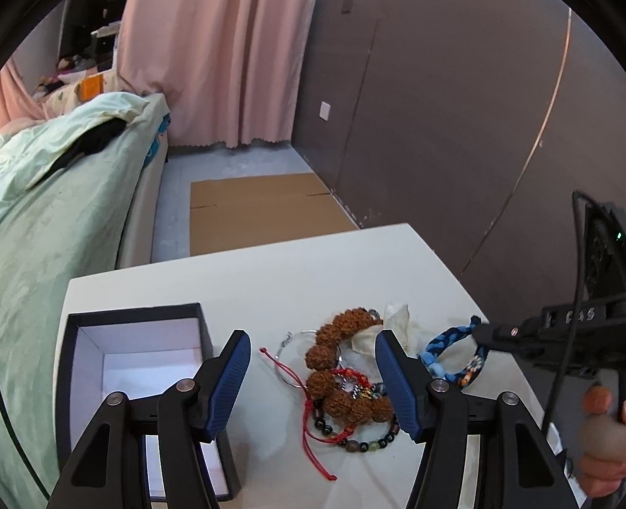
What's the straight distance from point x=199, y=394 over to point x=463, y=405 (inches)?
3.3

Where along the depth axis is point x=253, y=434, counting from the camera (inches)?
5.5

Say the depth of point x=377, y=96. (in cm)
81.5

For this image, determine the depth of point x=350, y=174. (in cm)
107.9

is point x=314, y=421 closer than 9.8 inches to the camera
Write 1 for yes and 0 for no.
1

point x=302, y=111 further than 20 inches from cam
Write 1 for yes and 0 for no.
1

